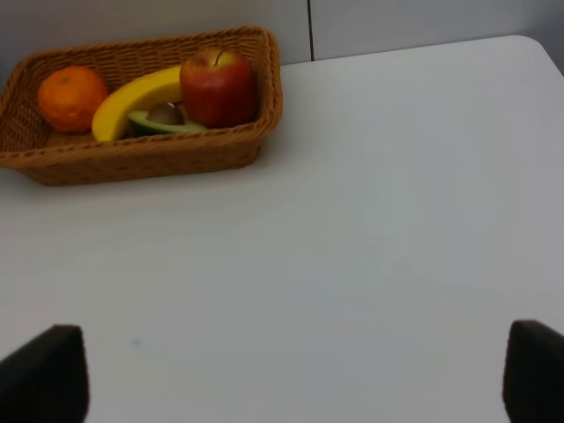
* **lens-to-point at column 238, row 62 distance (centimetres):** 52.4
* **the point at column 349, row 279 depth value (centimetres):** 44.3
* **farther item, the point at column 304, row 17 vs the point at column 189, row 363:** point at column 304, row 17
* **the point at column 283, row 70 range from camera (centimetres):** 66.0
